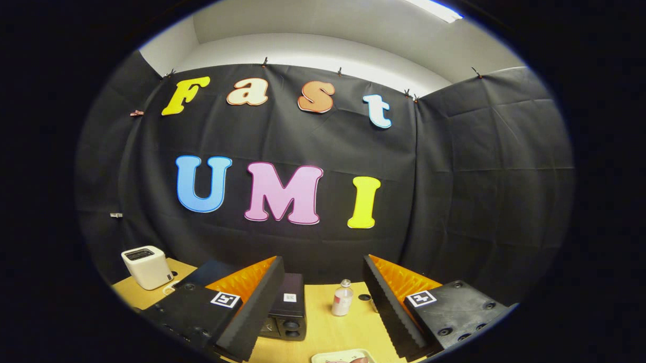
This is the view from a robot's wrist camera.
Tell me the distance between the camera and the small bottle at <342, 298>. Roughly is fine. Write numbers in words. thirty-eight centimetres
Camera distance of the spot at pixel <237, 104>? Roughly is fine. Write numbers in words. seventy-seven centimetres
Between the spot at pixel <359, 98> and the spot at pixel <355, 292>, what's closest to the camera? the spot at pixel <355, 292>
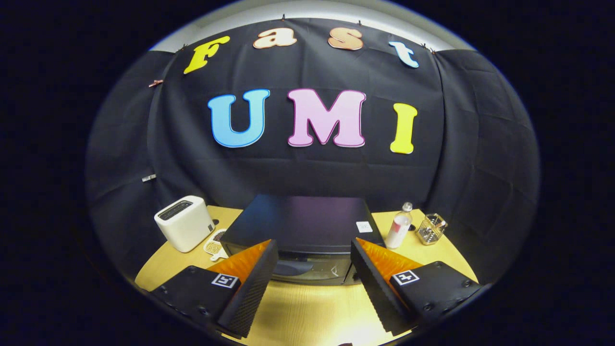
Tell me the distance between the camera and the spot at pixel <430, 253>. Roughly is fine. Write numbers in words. thirty-three centimetres
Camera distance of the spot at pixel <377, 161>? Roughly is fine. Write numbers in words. sixty-eight centimetres
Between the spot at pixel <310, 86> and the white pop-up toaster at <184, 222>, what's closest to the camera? the white pop-up toaster at <184, 222>
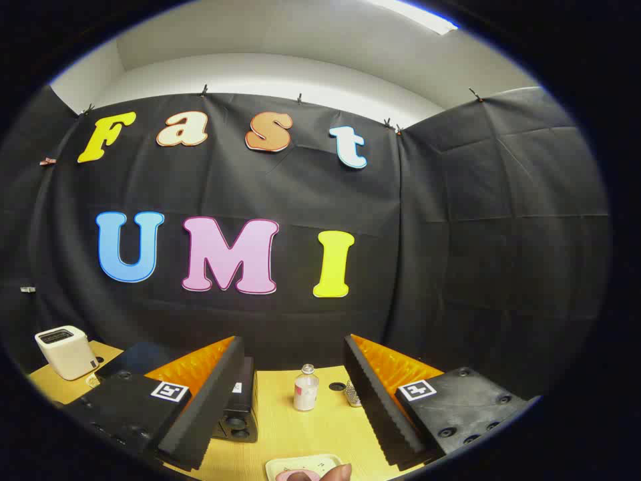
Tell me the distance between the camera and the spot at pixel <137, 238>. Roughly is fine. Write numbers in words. sixty-two centimetres
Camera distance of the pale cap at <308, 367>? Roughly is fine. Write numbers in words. forty centimetres
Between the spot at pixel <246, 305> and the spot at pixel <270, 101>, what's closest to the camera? the spot at pixel <246, 305>
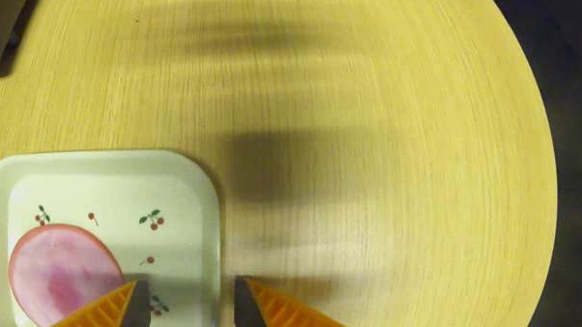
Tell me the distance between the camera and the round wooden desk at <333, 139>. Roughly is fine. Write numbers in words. sixteen centimetres
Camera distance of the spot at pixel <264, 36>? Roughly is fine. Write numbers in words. seventeen centimetres
